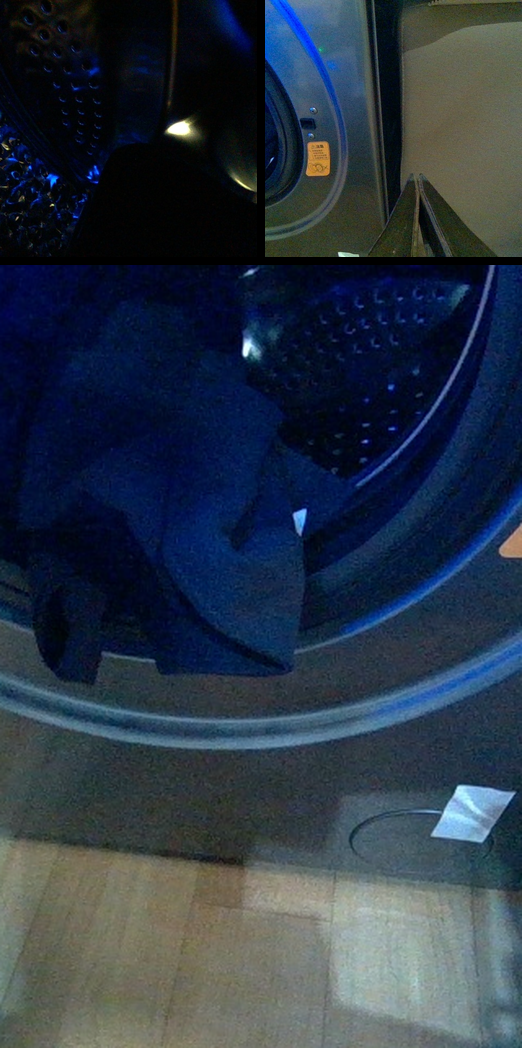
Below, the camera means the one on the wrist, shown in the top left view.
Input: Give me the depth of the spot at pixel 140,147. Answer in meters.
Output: 0.066
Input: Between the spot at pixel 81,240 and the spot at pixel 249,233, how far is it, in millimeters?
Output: 64
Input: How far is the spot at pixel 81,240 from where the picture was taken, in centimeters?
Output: 4.2
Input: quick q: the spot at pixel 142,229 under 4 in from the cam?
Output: Yes
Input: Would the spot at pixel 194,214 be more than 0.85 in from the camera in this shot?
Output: Yes
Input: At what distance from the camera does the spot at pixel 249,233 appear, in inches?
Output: 3.0
